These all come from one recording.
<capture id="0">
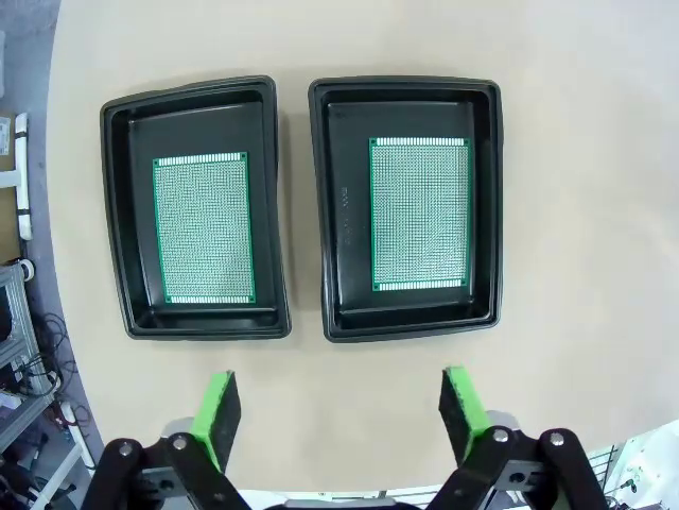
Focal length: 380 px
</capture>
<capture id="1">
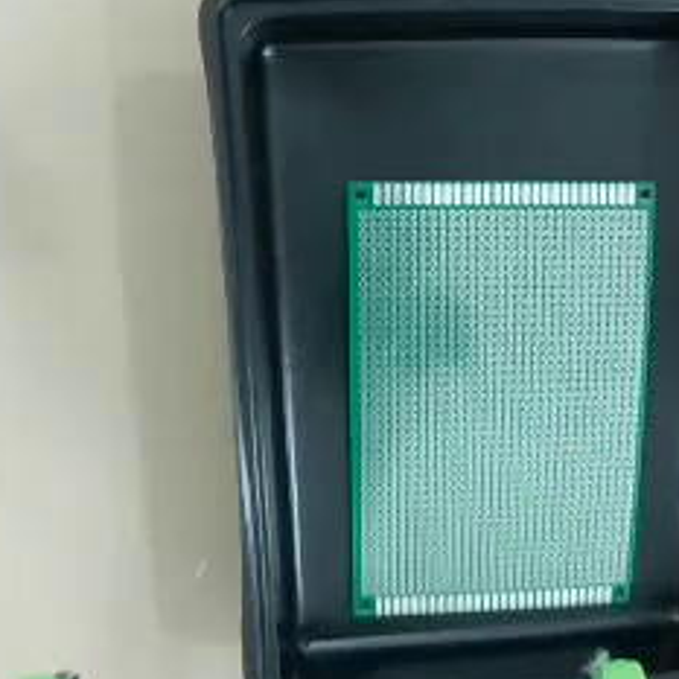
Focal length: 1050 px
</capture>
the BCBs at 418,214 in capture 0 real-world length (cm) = 12.0
